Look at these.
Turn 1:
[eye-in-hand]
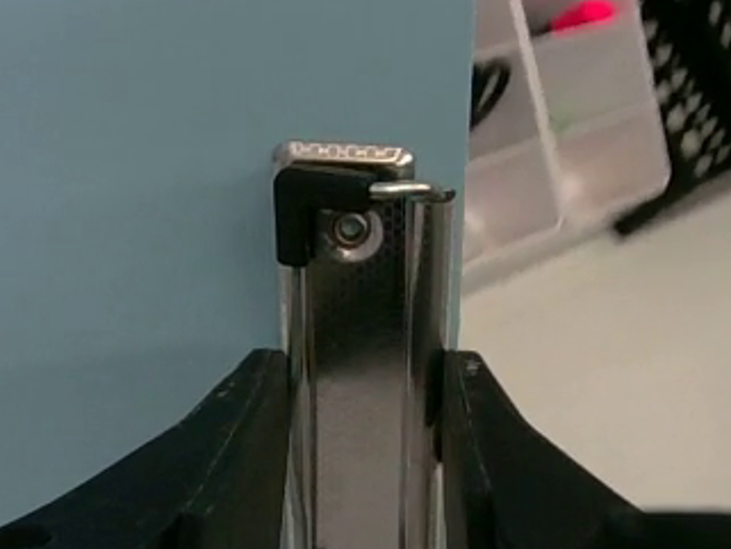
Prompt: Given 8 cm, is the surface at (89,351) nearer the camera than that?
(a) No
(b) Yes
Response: a

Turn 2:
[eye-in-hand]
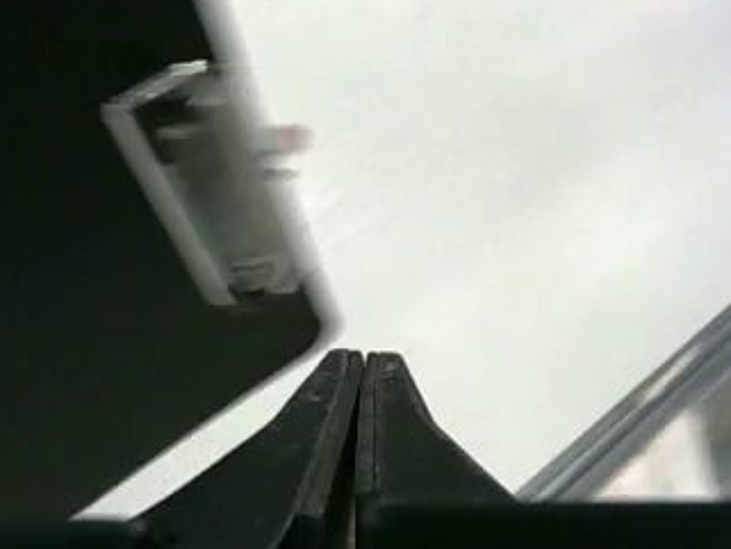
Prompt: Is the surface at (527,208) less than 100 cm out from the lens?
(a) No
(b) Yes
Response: b

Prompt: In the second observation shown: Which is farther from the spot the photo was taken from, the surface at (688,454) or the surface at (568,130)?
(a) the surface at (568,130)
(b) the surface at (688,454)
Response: b

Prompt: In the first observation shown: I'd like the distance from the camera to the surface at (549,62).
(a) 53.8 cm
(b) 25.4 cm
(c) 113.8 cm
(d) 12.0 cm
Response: a

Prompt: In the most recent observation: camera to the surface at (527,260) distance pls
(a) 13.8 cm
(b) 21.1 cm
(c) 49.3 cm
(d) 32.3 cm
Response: c

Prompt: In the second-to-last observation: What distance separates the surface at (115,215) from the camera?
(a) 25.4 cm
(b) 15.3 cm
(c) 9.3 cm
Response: b

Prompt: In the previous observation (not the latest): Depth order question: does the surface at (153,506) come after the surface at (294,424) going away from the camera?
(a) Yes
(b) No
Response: b

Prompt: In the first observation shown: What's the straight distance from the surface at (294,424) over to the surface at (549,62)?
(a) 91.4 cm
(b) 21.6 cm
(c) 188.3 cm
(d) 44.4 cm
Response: d

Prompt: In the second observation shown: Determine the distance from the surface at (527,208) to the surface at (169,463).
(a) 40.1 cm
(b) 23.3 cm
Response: b

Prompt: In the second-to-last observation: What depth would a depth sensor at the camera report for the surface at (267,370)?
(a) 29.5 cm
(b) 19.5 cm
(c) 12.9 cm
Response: c

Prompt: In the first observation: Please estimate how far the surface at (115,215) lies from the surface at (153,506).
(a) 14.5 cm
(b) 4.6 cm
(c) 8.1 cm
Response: c

